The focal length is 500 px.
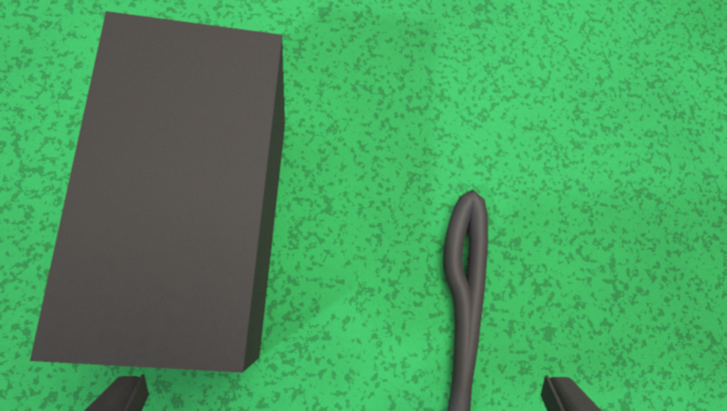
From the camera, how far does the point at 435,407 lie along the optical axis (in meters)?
0.14

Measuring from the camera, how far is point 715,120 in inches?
7.13

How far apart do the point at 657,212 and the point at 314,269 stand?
116 millimetres

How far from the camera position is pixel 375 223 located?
15.5 cm

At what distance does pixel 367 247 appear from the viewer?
153 millimetres

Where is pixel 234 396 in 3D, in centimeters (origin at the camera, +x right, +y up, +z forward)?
(-3.5, -5.2, 13.8)

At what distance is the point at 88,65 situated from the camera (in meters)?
0.15

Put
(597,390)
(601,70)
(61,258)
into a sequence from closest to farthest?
(61,258) → (597,390) → (601,70)

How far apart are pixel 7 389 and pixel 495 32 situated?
18.2 cm

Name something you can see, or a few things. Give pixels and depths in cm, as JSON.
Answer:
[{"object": "block", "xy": [169, 200], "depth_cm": 9.8}]

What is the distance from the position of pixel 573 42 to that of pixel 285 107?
4.16 inches

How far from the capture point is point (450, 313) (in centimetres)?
15.1

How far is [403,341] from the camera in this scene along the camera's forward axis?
0.484ft

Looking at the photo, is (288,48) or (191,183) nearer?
(191,183)

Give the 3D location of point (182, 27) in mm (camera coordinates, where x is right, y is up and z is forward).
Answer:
(-39, 38, 107)

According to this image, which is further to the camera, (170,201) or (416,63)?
(416,63)

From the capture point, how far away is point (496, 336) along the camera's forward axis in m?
0.15

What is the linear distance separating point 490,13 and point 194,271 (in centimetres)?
13.9
